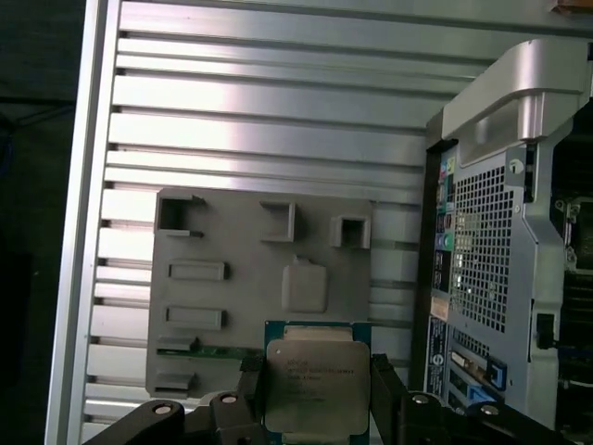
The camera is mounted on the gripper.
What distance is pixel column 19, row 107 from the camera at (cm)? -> About 116.1 cm
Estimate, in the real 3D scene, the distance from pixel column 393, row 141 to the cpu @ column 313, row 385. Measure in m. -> About 0.293 m
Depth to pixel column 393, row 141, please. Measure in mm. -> About 381 mm
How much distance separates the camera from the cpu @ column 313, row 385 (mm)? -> About 149 mm
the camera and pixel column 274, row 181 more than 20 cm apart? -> Yes
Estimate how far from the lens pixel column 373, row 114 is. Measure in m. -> About 0.382 m
